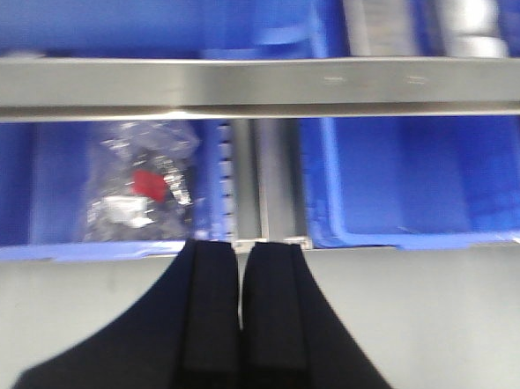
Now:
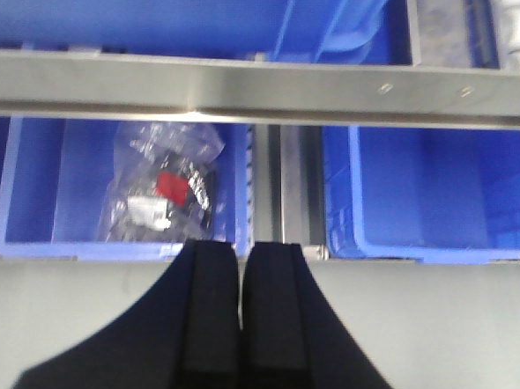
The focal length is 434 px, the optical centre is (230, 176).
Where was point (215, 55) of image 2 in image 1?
[159, 52]
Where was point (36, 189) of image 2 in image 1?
[10, 193]
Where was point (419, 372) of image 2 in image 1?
[406, 358]
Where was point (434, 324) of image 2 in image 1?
[420, 309]
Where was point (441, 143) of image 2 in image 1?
[419, 129]
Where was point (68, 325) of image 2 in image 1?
[53, 327]
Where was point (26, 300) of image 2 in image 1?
[10, 304]
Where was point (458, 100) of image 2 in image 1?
[414, 88]
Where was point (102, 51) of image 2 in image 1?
[42, 51]
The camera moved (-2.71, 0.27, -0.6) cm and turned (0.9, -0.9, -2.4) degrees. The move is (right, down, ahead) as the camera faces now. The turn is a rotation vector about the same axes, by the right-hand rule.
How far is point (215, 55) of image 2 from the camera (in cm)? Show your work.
Match in image 1: (159, 52)
Lens distortion: small
With the camera's turn undone = (159, 52) rotated by (-0.9, 0.9, 2.4) degrees = (171, 57)
Disparity in x = 171 - 215 = -44 px
Pixels from centre = 171 - 230 = -59 px
Depth = (focal length × move right - pixels from centre × move ahead) / disparity = (434 × (-2.71) - (-59) × (-0.6)) / (-44) = (-1176.14 - 35.4) / (-44) = -1211.54 / (-44) = 27.5 cm
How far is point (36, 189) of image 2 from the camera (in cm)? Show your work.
Match in image 1: (10, 193)
Lens distortion: small
With the camera's turn undone = (10, 193) rotated by (-0.9, 0.9, 2.4) degrees = (18, 191)
Disparity in x = 18 - 36 = -18 px
Pixels from centre = 18 - 230 = -212 px
Depth = (focal length × move right - pixels from centre × move ahead) / disparity = (434 × (-2.71) - (-212) × (-0.6)) / (-18) = (-1176.14 - 127.2) / (-18) = -1303.34 / (-18) = 72.4 cm
